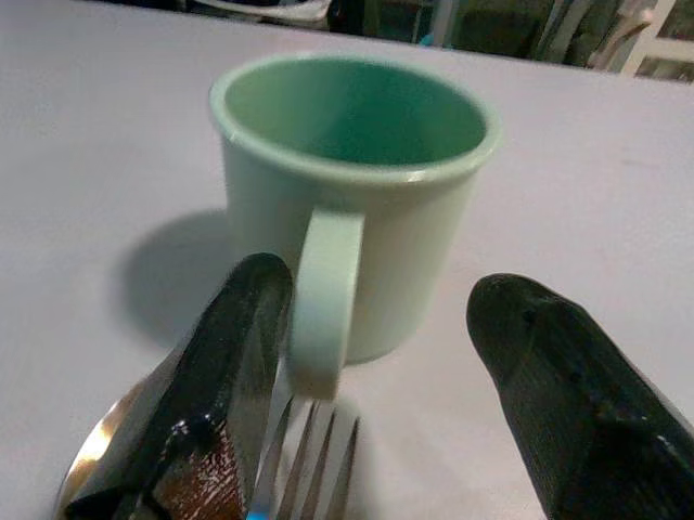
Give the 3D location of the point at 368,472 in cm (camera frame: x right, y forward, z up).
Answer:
(0.6, 12.5, -6.2)

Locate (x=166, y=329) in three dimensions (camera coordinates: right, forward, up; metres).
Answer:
(-0.065, 0.158, -0.027)

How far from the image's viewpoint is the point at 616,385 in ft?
0.207

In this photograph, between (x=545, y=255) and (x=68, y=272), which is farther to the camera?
(x=545, y=255)

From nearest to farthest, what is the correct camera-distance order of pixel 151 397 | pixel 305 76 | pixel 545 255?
pixel 151 397
pixel 305 76
pixel 545 255

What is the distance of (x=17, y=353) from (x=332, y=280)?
0.392ft

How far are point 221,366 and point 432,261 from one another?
9.1 centimetres

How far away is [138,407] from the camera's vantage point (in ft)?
0.200

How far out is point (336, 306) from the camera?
0.089 meters

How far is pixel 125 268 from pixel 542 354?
0.529 feet

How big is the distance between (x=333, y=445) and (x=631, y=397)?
0.088 m

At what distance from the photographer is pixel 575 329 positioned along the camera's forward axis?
0.072 meters

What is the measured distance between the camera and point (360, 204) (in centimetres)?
10.8

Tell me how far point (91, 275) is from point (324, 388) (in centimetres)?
12.5

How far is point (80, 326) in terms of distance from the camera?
0.154 m

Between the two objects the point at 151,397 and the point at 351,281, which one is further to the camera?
the point at 351,281

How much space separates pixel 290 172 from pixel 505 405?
0.070 meters

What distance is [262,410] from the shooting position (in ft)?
0.240

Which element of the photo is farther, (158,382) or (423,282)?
(423,282)

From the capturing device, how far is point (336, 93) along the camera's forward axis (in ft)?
0.568

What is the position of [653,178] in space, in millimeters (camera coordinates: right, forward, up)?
(204, 295, 51)

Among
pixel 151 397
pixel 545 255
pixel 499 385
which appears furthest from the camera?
pixel 545 255

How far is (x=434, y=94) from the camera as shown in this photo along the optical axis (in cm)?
16.4
